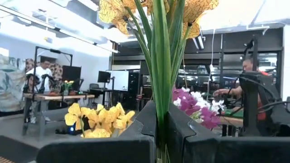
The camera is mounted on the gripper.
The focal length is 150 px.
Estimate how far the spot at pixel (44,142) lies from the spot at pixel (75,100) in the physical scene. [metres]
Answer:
1.138 metres
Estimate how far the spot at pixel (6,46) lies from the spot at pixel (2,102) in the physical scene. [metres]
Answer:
1.542 metres
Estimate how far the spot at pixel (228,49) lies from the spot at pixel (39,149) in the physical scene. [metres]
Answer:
5.079 metres
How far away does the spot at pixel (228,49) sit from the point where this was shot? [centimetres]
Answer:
431.6 centimetres
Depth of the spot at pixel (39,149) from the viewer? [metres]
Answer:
2.405 metres
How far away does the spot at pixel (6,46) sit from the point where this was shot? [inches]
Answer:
157.1 inches
